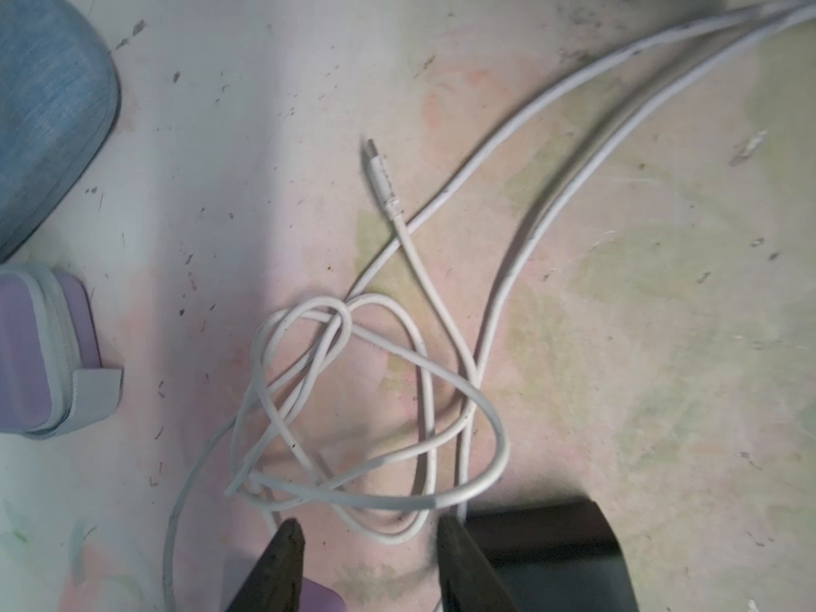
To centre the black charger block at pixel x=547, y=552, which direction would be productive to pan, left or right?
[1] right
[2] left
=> 1
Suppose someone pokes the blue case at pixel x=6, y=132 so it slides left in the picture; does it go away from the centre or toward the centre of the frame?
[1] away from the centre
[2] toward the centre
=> 1
